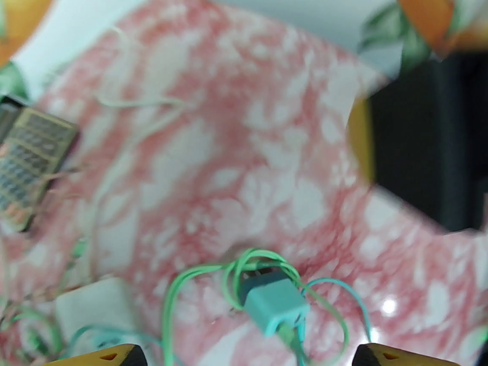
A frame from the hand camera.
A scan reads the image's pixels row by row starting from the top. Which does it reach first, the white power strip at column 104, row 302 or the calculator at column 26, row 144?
the calculator

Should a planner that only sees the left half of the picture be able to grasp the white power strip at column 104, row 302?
yes

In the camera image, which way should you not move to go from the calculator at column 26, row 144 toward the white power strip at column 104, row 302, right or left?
left

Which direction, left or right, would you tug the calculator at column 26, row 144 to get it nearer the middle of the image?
right

